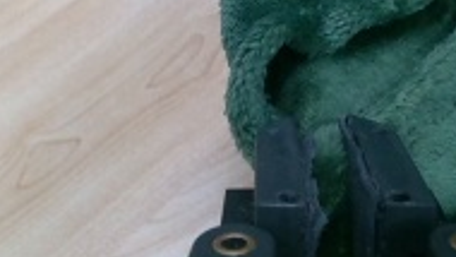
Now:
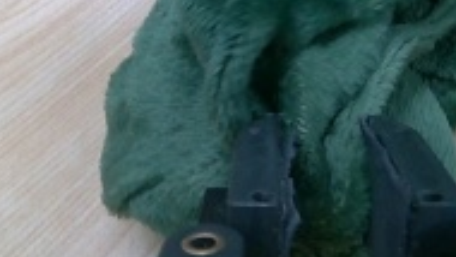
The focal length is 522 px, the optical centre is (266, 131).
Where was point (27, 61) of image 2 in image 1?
hidden
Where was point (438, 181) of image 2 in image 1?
on the gripper
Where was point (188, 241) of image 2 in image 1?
on the gripper
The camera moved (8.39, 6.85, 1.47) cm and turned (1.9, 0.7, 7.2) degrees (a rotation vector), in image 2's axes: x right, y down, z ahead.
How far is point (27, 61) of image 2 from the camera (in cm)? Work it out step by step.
In image 1: hidden, so can't triangulate
Depth ≈ 19.8 cm
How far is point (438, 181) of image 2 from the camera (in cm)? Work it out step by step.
In image 1: it moves with the camera, so can't triangulate
Depth ≈ 7.8 cm
